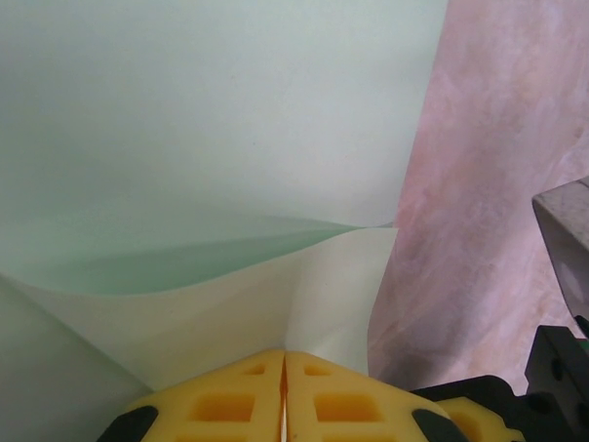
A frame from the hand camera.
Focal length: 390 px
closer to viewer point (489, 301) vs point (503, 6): Point (503, 6)
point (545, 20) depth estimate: 13.5 centimeters
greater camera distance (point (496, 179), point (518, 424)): Point (496, 179)
